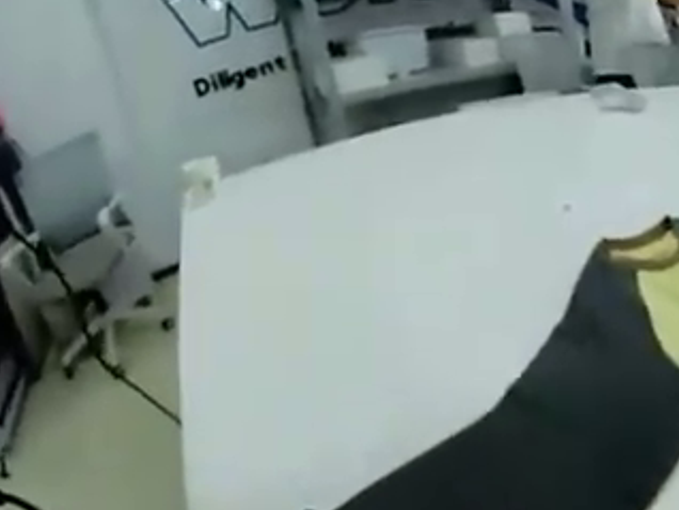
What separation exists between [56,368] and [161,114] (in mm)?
1475

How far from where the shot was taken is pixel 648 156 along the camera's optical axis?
64.5 cm

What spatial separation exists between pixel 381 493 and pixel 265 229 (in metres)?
0.466

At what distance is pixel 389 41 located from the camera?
2210 millimetres

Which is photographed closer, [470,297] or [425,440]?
[425,440]

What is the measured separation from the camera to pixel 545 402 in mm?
272

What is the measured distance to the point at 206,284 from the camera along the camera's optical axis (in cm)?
54.3

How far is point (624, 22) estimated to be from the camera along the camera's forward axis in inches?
49.41

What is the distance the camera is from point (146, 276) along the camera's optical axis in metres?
2.097

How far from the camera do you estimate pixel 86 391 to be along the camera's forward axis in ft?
5.483

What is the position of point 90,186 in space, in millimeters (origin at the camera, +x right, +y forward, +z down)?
(-1158, 1906, -369)

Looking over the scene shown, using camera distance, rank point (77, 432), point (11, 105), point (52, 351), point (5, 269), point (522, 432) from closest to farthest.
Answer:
1. point (522, 432)
2. point (77, 432)
3. point (5, 269)
4. point (11, 105)
5. point (52, 351)

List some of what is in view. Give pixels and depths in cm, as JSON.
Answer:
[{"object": "dark grey sleeve", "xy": [532, 472], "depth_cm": 22.8}, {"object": "white table", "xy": [359, 301], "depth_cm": 43.2}, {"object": "office chair", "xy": [92, 269], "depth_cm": 165.7}]

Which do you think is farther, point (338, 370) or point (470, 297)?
point (470, 297)

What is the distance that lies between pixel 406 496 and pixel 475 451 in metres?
0.053

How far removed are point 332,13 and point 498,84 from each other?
3.641 ft

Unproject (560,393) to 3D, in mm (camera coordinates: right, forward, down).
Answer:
(153, 274, 89)

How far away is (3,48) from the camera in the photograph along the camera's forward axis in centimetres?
168.0
